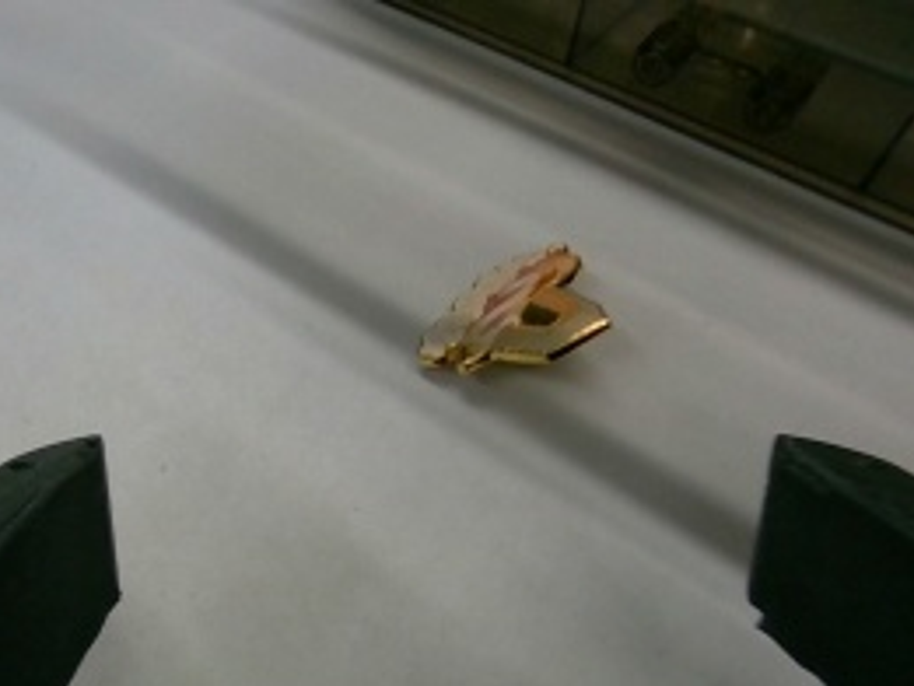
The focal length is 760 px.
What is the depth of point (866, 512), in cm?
7.1
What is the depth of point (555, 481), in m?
0.129
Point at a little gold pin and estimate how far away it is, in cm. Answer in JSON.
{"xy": [520, 320], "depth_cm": 13.5}
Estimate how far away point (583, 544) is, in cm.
12.2
